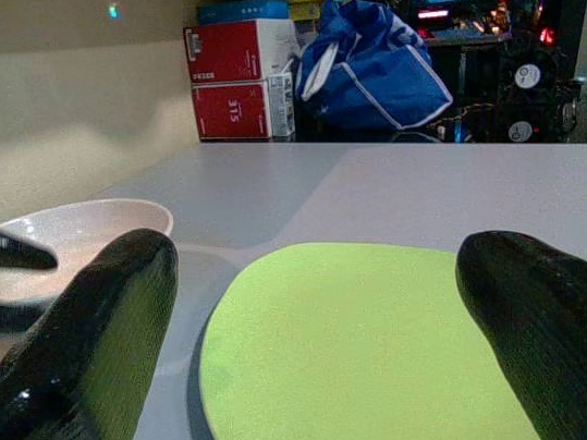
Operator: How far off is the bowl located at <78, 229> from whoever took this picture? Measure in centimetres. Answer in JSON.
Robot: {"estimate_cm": 36.7}
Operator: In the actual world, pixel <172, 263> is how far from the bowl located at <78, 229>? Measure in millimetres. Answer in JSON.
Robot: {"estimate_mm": 311}
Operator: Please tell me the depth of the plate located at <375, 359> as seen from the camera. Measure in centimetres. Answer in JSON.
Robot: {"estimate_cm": 24.3}
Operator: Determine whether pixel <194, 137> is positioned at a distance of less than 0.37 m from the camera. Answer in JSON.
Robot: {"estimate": false}
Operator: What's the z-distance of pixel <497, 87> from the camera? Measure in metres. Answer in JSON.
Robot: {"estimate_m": 0.868}
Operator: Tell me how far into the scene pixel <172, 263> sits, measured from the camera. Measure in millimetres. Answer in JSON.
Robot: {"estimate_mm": 97}
